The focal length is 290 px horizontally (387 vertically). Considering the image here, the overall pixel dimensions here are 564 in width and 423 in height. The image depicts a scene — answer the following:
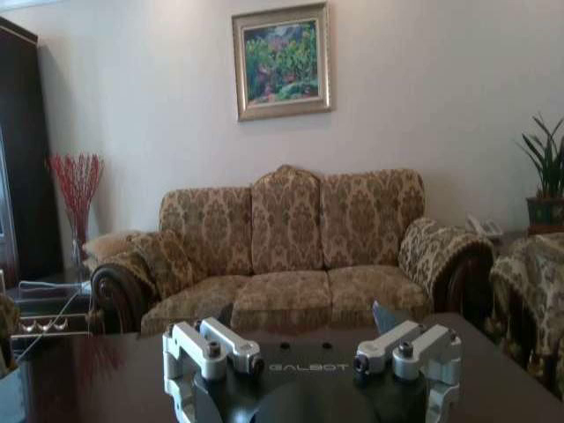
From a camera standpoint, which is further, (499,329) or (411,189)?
(411,189)

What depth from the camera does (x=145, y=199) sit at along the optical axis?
8.422ft

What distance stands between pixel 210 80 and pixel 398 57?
1572 mm

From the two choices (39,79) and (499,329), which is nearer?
(499,329)

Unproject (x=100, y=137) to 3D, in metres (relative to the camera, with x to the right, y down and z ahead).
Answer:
(-1.683, -0.546, 2.574)

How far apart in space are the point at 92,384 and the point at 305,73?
2.111 m

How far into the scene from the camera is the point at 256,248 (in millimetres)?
2165

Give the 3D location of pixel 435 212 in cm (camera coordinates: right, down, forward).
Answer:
(122.6, -2.8, 233.2)

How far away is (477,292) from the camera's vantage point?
4.900ft

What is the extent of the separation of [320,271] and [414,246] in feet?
2.057

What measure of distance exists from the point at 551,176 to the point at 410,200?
1.026m

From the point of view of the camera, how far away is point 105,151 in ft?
8.453

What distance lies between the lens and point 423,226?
184.5 cm

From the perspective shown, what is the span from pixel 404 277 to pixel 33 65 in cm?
329.5

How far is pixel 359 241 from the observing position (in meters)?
2.061

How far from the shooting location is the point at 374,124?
235.7 cm

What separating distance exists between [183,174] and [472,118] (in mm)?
2431

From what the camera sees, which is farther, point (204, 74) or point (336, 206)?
point (204, 74)

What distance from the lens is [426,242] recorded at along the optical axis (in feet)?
5.504

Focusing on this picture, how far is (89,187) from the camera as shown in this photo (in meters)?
2.523

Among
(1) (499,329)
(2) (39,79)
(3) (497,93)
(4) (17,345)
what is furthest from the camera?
(2) (39,79)

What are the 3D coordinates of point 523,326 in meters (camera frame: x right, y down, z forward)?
(1.115, 0.383, 1.332)

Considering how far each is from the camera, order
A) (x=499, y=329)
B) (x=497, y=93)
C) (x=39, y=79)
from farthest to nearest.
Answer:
(x=39, y=79) > (x=497, y=93) > (x=499, y=329)
